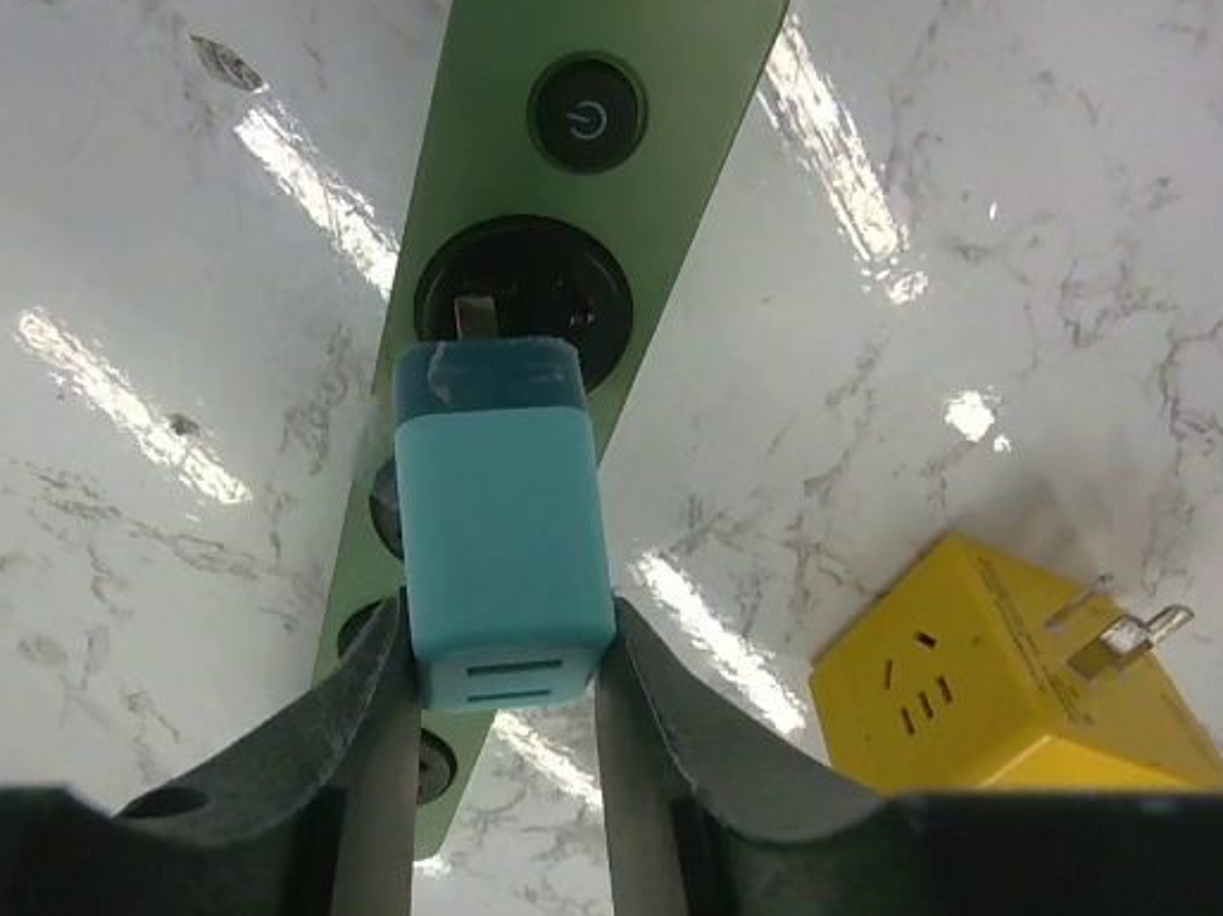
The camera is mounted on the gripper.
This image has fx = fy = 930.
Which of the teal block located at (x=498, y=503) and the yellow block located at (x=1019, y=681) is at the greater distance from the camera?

yellow block

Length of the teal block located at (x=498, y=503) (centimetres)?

5.4

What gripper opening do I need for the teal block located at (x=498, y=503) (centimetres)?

2.7

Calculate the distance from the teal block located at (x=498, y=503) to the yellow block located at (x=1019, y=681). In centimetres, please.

13.0

